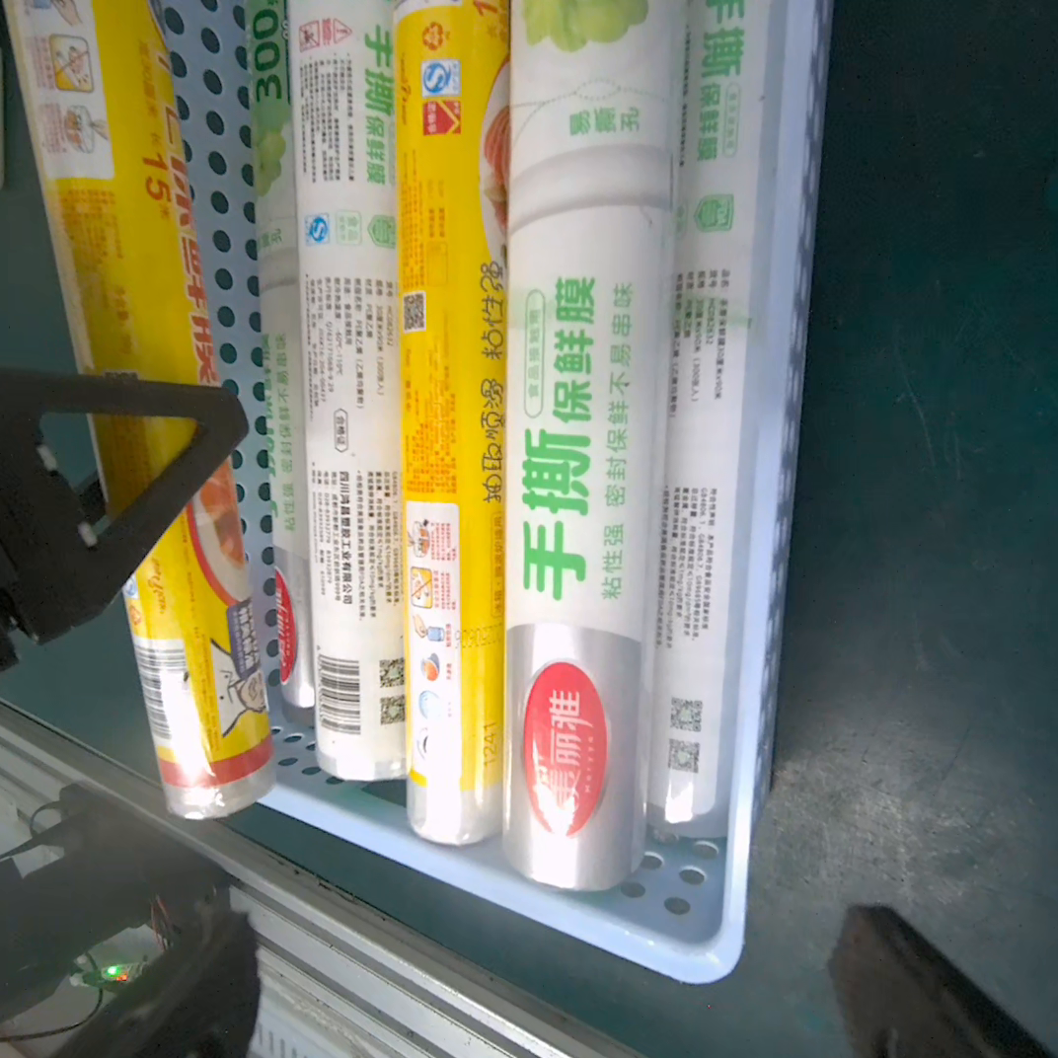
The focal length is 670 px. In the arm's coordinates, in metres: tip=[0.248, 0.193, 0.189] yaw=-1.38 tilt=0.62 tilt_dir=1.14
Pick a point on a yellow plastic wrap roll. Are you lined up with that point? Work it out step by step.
Yellow plastic wrap roll: pixel (129, 291)
Spot straight below the gripper: (737, 742)
Offset right in the image ≈ -0.163 m
Offset up in the image ≈ 0.116 m
Image right, in the arm's axes = (cos(yaw), sin(yaw)) = (cos(-1.38), sin(-1.38)) = (0.190, -0.982)
Image up, in the arm's axes = (-sin(yaw), cos(yaw)) = (0.982, 0.190)
Move = offset right * image right + offset up * image up = -0.163 * (0.190, -0.982) + 0.116 * (0.982, 0.190) = (0.083, 0.182) m
Goal = tip + move = (0.248, 0.193) + (0.083, 0.182) = (0.331, 0.375) m
Length of the move = sqrt(0.083^2 + 0.182^2) = 0.200 m
Lined up (within 0.02 m)? 0.200 >= 0.02, so no
